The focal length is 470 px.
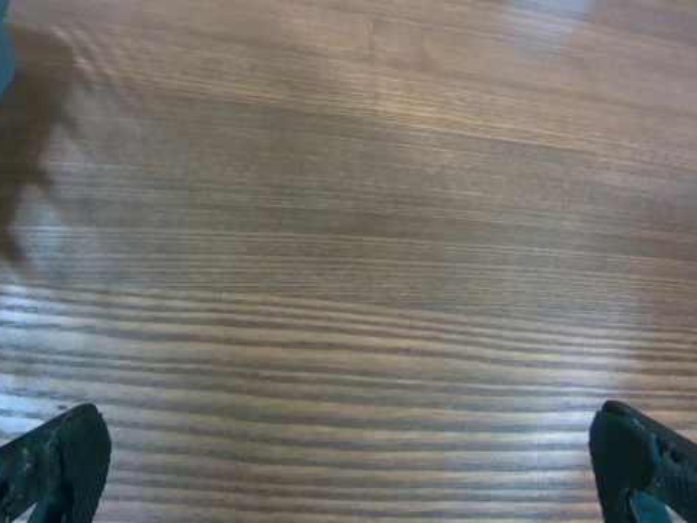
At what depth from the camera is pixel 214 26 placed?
29.4 cm

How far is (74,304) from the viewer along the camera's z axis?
19.2 cm

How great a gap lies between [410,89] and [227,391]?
21.8 cm

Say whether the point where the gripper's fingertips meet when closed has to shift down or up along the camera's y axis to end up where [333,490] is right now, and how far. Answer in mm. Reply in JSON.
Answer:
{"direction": "down", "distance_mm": 53}

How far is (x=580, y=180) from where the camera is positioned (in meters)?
0.29

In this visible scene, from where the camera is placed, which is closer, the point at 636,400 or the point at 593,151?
the point at 636,400

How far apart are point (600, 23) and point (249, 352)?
0.41 meters

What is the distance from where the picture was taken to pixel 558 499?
0.19m

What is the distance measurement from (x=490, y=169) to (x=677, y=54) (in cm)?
26.7

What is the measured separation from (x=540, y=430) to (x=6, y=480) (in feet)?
0.65

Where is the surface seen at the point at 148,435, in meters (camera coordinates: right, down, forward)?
(-0.074, 0.064, 0.174)

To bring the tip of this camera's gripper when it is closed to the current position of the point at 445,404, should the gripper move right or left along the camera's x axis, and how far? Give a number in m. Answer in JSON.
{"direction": "right", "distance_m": 0.042}

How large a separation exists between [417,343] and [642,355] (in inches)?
4.81

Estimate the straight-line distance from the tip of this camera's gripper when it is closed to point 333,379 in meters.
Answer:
0.10

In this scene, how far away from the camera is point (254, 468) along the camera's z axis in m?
0.18

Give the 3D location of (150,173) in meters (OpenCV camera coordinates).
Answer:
(-0.097, -0.043, 0.231)

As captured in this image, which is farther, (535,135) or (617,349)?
(535,135)

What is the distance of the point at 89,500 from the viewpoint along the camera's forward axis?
0.09 m

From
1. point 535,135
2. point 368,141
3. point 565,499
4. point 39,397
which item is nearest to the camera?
point 39,397

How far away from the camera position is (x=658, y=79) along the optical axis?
37.7 centimetres

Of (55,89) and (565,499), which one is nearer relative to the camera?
(565,499)

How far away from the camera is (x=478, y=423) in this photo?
203 mm

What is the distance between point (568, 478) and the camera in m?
0.20

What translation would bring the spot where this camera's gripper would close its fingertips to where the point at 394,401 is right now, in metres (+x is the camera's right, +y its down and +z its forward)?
(0.019, 0.026, 0.105)

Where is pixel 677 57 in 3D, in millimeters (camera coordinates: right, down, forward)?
(285, -177, 401)

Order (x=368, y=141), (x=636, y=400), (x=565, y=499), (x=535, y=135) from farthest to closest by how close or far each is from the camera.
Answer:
(x=535, y=135) > (x=368, y=141) > (x=636, y=400) > (x=565, y=499)

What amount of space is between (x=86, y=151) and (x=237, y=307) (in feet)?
0.36
